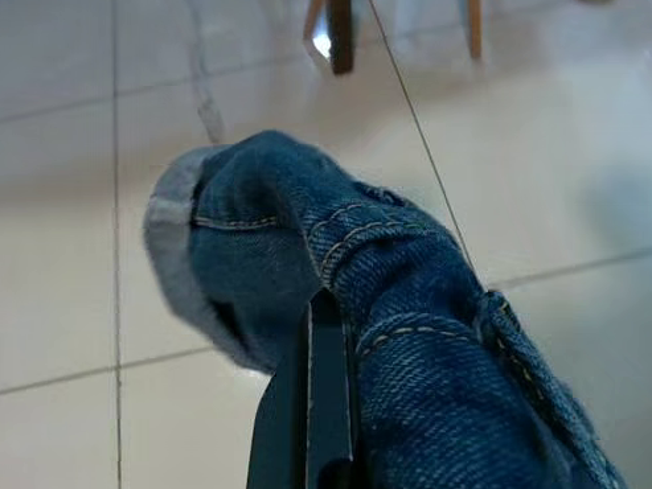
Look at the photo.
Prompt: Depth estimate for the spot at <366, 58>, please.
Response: 41.4 in

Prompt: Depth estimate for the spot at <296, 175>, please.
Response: 4.7 in

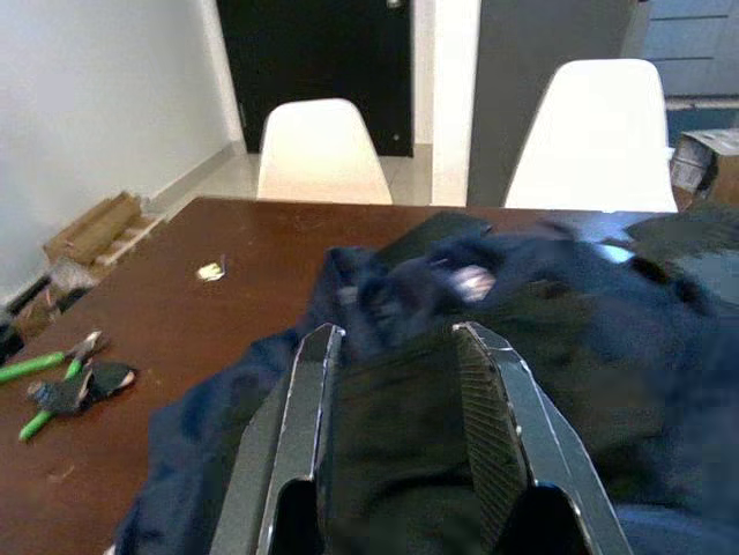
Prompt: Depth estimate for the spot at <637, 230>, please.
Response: 24.1 in

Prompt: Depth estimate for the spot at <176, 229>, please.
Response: 31.2 in

